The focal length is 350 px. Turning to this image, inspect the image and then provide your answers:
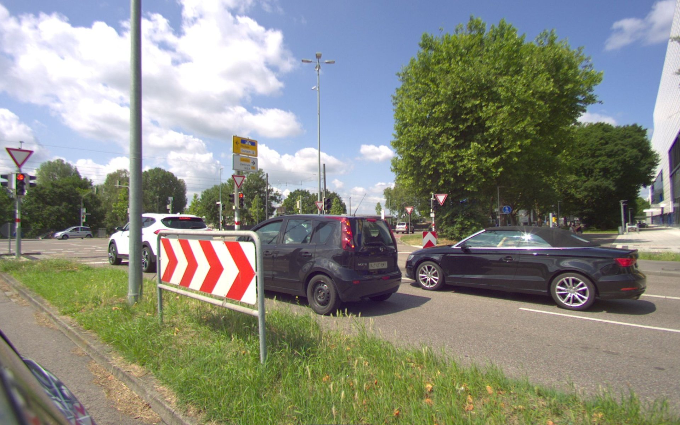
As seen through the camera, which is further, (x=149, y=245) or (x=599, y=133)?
(x=599, y=133)

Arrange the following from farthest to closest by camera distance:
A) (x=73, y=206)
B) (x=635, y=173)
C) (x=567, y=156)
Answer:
1. (x=73, y=206)
2. (x=635, y=173)
3. (x=567, y=156)

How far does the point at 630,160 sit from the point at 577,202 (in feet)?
49.9

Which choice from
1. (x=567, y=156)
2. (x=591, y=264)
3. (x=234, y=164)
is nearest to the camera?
(x=591, y=264)

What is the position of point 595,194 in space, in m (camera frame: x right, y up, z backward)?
(41.02, 2.56, -55.64)

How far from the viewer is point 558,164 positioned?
34426mm

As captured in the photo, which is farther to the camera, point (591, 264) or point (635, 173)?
point (635, 173)

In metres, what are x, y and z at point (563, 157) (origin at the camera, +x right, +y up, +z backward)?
(21.16, 4.85, -32.64)

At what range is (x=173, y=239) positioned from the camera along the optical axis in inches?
380

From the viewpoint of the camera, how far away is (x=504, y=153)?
2485 cm

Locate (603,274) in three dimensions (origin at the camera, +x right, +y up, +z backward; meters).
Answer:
(4.37, -0.99, -5.74)

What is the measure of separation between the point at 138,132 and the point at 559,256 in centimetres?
718

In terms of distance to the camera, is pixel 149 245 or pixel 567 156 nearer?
pixel 149 245

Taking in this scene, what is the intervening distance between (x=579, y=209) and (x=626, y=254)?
88.9 meters

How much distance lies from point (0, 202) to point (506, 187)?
86243 millimetres

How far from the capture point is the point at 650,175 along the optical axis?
5489cm

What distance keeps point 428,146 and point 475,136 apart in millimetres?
3366

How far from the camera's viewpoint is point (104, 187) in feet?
259

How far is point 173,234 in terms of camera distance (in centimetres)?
964

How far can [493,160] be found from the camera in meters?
24.2

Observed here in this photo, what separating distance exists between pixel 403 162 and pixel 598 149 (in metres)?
44.4

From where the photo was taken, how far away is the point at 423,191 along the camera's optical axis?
29123mm

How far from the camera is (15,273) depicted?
738 cm
